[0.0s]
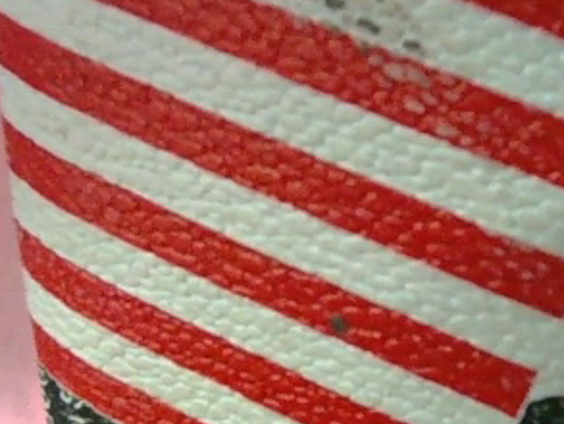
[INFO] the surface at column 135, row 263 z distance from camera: 6.1 cm
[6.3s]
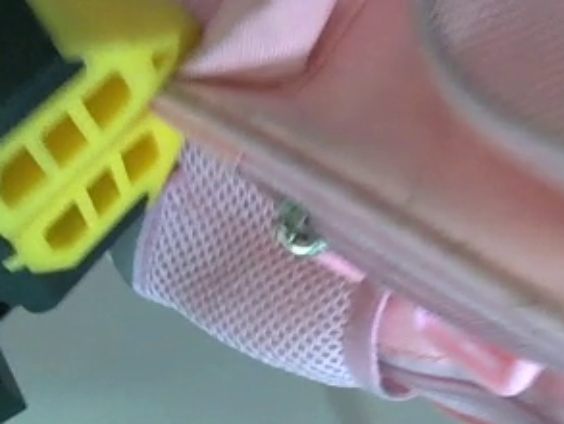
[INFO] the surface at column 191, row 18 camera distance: 18.3 cm
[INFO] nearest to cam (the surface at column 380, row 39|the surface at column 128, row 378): the surface at column 380, row 39
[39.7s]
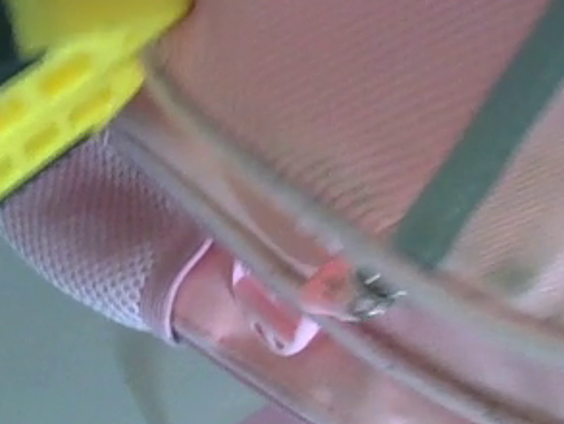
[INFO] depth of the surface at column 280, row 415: 26.7 cm
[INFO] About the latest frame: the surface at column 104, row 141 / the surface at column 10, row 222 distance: 3.6 cm
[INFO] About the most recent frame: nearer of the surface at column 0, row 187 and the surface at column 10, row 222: the surface at column 0, row 187
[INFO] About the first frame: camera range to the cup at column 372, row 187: 5.4 cm
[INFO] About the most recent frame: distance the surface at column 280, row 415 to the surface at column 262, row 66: 15.1 cm
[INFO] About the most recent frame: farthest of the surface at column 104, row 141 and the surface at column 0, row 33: the surface at column 104, row 141
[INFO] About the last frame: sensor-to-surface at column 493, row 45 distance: 13.0 cm
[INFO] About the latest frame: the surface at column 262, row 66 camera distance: 15.5 cm
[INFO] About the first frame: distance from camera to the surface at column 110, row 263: 6.2 cm
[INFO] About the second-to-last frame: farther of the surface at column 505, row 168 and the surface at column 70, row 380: the surface at column 70, row 380
